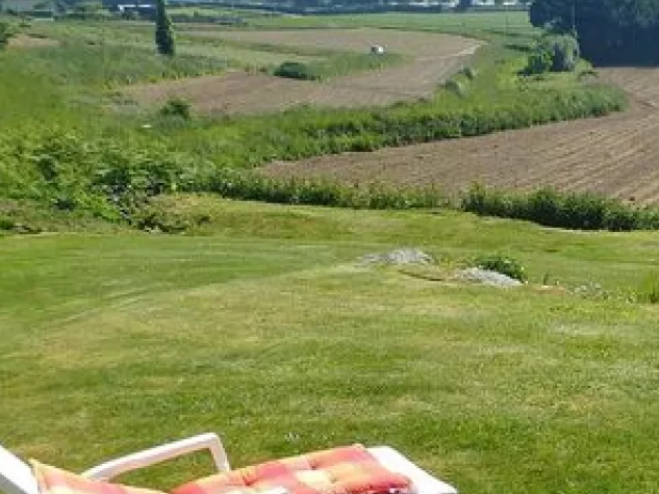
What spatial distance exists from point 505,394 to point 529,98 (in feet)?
199

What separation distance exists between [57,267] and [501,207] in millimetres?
16406

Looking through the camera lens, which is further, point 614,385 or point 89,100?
point 89,100

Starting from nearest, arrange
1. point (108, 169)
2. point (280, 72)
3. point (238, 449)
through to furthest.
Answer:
point (238, 449) < point (108, 169) < point (280, 72)

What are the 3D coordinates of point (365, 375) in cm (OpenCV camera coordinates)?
(35, 125, 1033)

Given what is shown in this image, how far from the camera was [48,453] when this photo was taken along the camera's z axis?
9.39 meters

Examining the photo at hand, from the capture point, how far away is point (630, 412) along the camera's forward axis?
28.6ft

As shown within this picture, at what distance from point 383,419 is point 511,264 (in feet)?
30.5

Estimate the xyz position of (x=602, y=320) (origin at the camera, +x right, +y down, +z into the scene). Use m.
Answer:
(3.21, 0.85, 12.27)

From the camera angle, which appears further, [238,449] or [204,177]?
[204,177]

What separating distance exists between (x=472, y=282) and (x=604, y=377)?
6.50m

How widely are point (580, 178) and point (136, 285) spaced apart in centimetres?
2928

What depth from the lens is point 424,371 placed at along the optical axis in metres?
10.3

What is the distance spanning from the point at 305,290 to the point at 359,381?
5.45 meters

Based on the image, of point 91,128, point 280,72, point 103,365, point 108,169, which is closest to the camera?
point 103,365

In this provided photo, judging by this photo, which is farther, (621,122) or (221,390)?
(621,122)

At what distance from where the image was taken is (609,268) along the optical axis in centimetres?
2061

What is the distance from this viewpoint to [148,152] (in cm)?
3961

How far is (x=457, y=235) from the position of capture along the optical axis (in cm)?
2736

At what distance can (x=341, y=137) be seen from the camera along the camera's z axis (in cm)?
5035

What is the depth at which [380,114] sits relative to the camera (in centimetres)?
5494

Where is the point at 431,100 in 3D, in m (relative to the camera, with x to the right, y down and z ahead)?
(6.10, -8.63, 63.85)

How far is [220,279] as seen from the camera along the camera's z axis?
17416 mm
